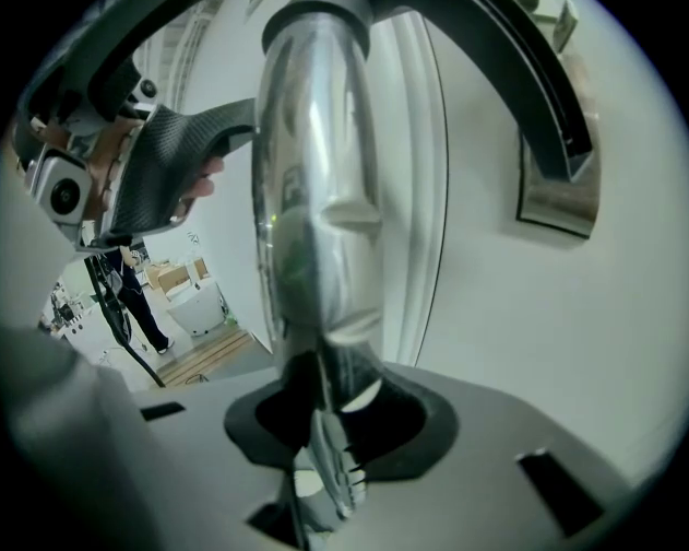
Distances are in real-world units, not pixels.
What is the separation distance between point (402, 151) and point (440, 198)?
0.05 meters

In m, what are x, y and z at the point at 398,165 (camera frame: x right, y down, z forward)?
(0.048, -0.098, 0.127)

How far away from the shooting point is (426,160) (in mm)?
117

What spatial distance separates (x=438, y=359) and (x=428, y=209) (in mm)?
195

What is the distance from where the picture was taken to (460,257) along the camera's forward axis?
0.14 meters

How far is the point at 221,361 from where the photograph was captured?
104.0cm

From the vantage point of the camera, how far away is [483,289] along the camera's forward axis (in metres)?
0.13

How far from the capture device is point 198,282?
65.73 inches

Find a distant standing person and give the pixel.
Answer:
[135, 294]

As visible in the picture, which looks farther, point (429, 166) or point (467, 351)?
point (467, 351)

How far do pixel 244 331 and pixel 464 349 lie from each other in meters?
1.68

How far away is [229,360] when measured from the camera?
1043 mm

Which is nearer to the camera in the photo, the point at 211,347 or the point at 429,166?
the point at 429,166

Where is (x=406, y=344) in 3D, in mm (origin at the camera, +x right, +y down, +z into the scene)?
(87, 97, 212)

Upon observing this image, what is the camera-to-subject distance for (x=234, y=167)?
0.34 metres

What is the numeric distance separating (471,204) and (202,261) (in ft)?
10.26

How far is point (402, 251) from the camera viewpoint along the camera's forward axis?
0.16 m

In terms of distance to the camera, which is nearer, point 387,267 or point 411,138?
point 411,138
